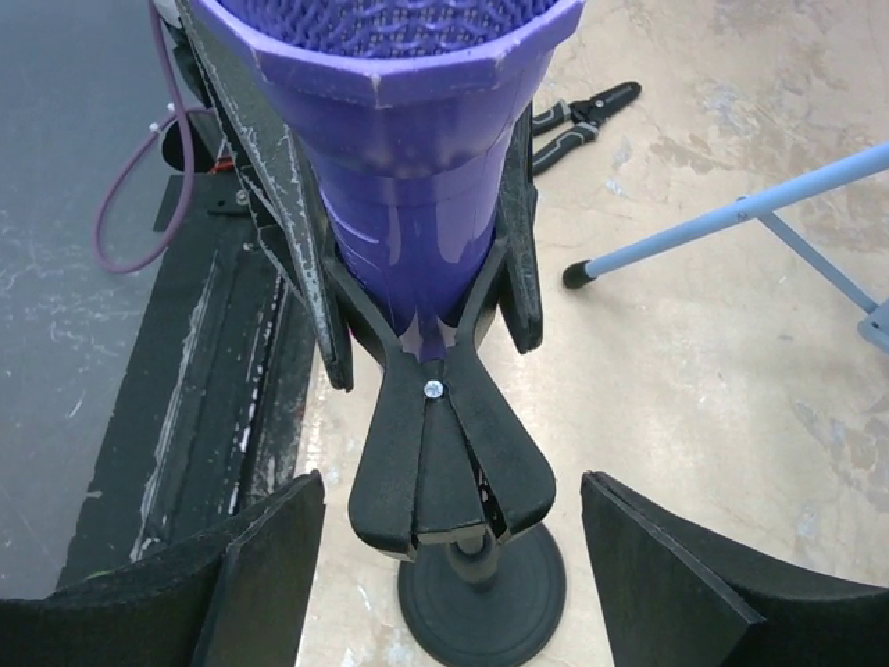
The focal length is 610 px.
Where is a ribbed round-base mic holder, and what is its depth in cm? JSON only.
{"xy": [481, 591], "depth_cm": 38.3}
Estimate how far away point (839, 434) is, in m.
0.427
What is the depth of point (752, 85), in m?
0.585
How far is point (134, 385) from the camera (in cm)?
47.4
